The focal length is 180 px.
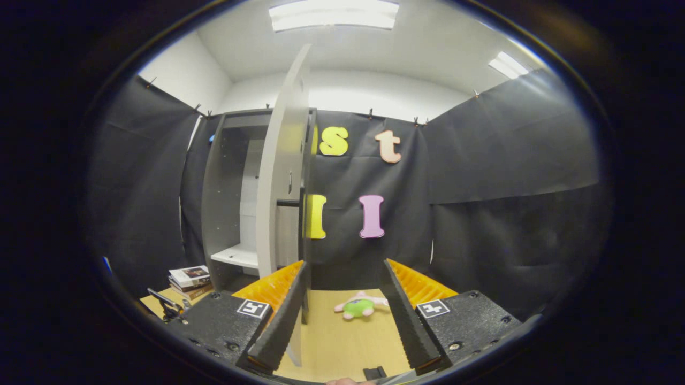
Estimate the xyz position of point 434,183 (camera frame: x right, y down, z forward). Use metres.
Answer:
(0.542, -0.092, 0.926)

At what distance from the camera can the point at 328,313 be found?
0.601 meters

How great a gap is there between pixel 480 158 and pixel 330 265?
1.020 meters

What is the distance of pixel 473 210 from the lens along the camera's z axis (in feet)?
2.187

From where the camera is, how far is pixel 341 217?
0.923m

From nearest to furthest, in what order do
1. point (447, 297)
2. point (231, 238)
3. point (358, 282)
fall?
point (447, 297), point (231, 238), point (358, 282)

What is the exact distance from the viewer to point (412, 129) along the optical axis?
1036 mm

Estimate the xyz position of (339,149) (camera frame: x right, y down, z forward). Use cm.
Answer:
(-2.8, -31.9, 98.2)

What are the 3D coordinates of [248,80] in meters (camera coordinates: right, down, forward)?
(-1.044, -1.440, 1.222)

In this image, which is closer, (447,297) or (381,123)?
(447,297)

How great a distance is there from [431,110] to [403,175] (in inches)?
42.32

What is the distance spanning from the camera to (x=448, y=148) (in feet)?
2.700

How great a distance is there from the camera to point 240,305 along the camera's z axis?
0.201 feet

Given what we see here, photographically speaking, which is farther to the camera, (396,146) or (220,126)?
(396,146)

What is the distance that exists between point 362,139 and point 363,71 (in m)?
1.214

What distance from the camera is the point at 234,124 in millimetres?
474

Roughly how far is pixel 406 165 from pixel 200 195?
131.9cm

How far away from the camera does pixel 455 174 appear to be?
0.780 meters

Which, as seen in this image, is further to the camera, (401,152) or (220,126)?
(401,152)

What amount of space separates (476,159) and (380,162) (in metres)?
0.561

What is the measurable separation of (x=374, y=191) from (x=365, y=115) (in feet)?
2.041

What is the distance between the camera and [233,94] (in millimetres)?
1171

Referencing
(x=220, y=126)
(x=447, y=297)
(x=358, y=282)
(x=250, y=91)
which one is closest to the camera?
(x=447, y=297)
